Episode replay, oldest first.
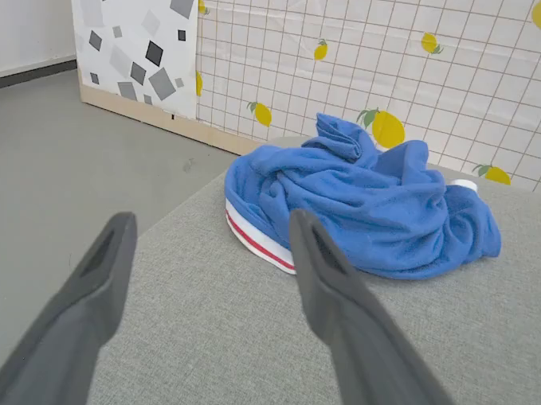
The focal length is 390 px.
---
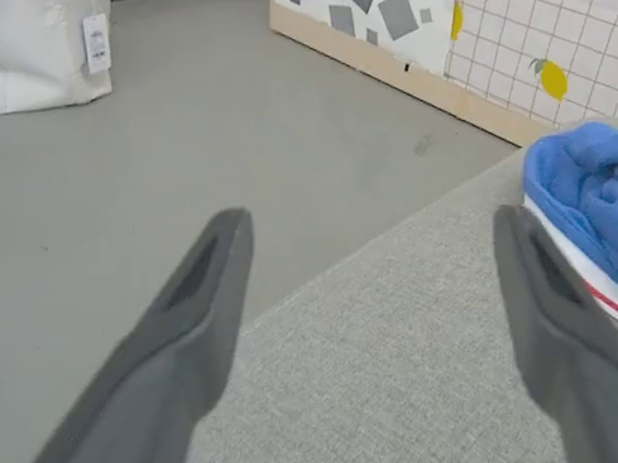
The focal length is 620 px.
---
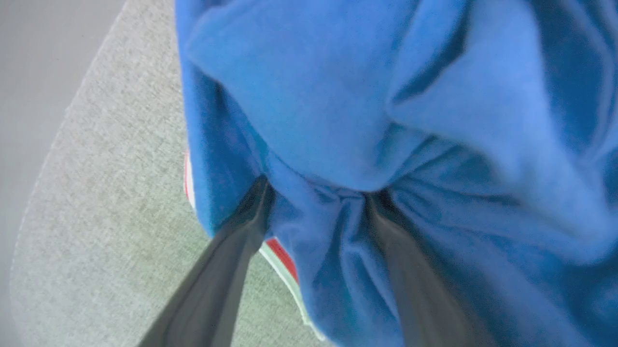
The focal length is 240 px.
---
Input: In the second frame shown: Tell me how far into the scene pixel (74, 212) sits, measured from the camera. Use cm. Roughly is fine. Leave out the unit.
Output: 96
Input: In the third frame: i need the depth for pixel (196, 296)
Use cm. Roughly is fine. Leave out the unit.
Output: 6
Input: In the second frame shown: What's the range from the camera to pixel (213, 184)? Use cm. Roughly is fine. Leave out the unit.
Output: 104
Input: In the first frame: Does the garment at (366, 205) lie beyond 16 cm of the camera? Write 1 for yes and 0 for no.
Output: 1
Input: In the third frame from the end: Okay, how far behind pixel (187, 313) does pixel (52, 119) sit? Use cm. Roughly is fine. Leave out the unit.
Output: 104
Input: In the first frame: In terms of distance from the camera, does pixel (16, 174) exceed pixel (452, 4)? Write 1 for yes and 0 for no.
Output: 1
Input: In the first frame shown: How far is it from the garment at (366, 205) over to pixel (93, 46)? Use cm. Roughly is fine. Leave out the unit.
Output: 128
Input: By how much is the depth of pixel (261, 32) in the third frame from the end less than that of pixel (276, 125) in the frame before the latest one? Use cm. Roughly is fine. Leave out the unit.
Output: 21
